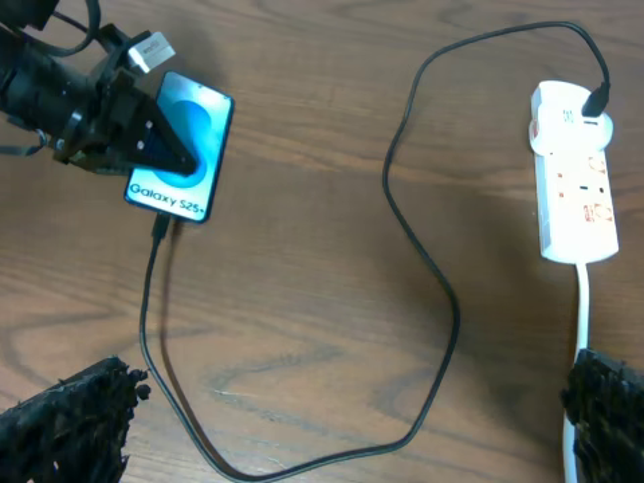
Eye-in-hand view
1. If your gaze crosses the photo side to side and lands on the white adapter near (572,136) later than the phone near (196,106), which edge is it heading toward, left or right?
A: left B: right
B
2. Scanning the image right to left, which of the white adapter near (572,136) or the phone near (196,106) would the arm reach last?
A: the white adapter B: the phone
B
